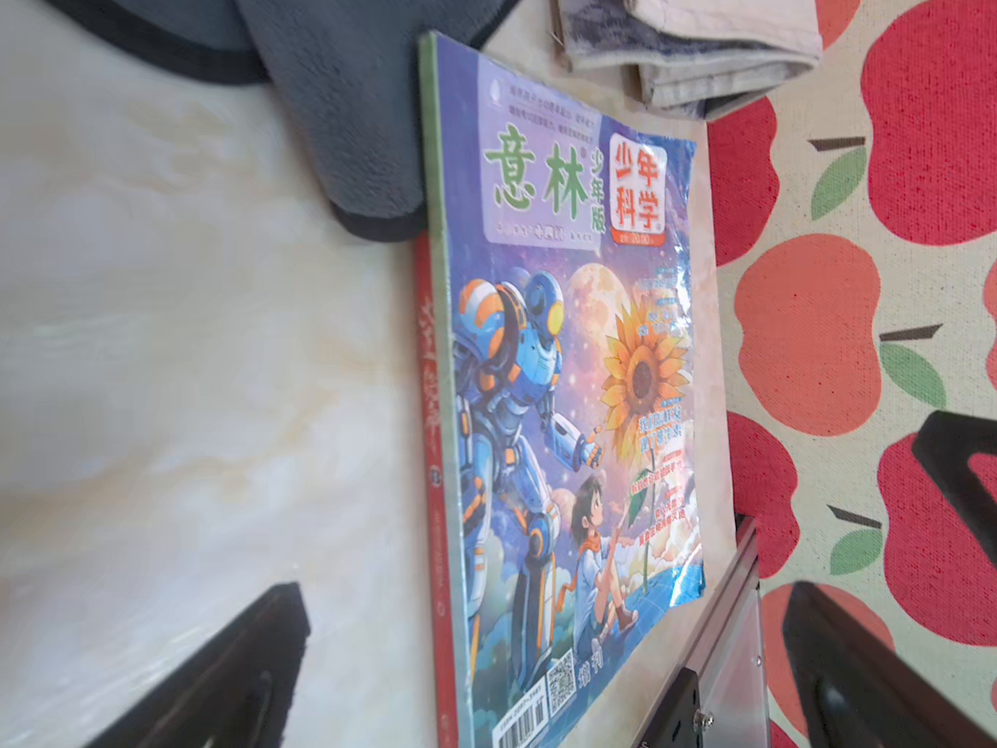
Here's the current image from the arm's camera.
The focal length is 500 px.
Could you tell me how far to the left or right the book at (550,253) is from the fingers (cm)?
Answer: 0.3 centimetres to the right
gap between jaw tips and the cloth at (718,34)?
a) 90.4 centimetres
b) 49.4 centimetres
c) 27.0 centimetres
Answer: c
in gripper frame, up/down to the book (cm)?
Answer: 1.6 centimetres up
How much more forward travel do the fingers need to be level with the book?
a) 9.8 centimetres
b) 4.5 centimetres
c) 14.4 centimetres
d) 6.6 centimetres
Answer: c
